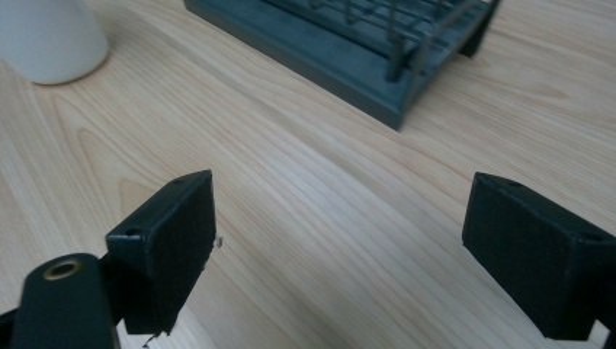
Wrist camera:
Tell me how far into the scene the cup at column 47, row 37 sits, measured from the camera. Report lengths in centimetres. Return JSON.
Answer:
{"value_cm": 20.4}
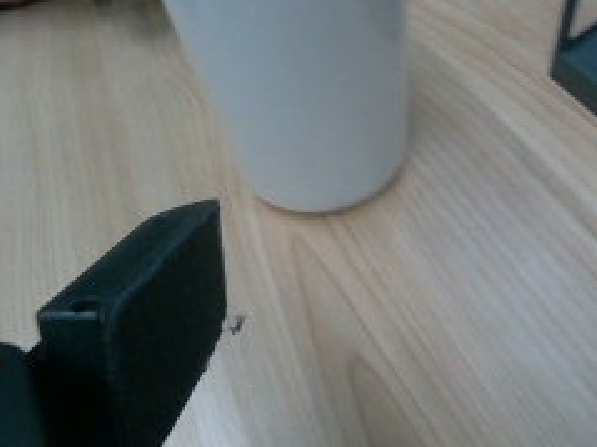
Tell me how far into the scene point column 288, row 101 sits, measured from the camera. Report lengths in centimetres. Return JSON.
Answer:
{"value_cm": 15.3}
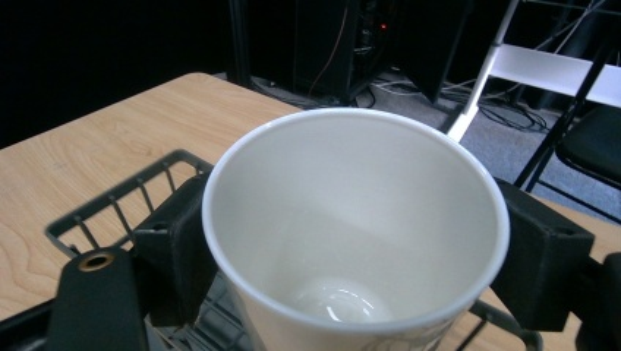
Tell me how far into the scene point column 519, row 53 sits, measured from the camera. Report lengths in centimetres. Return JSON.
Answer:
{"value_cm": 140.5}
